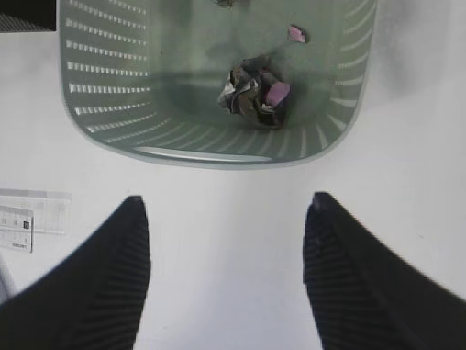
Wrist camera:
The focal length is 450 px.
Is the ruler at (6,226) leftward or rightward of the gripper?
Left.
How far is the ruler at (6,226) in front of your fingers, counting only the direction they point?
178 millimeters.
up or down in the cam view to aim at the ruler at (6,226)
Down.
